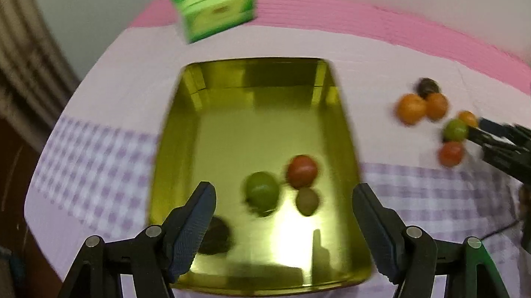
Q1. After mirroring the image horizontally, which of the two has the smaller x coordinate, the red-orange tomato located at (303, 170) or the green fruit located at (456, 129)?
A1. the green fruit

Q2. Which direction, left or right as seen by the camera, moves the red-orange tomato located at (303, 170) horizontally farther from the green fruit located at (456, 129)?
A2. left

